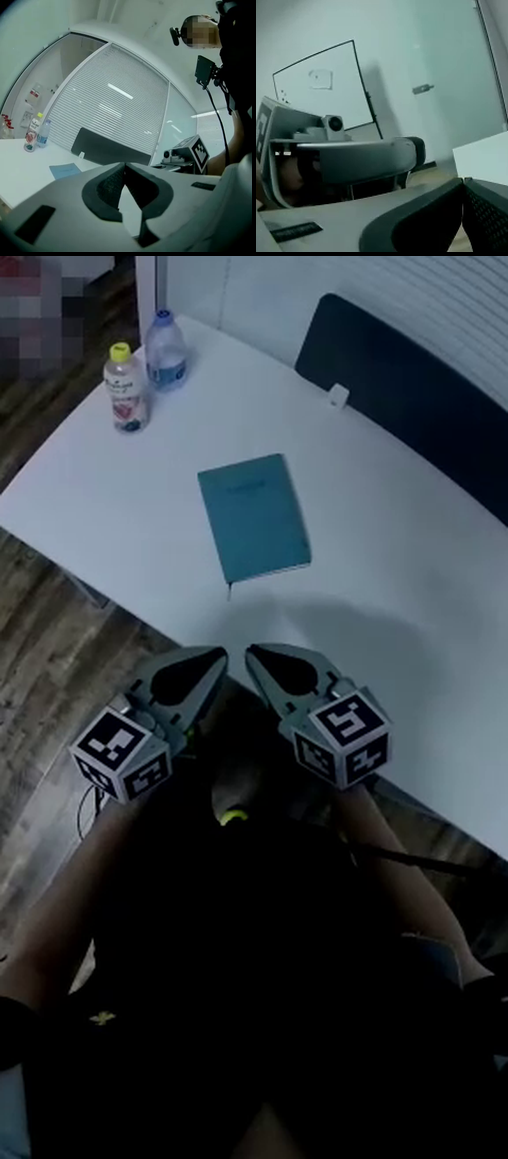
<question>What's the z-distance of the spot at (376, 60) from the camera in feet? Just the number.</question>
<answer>6.1</answer>
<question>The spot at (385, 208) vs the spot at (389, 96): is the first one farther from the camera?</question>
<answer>Nope.</answer>
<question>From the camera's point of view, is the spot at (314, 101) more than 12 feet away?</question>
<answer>Nope.</answer>
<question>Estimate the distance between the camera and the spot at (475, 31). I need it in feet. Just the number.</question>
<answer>4.1</answer>
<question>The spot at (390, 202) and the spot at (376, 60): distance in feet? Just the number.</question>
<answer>6.4</answer>
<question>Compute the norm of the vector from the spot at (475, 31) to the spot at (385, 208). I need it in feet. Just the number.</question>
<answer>5.8</answer>
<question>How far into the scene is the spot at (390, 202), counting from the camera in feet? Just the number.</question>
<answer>0.3</answer>
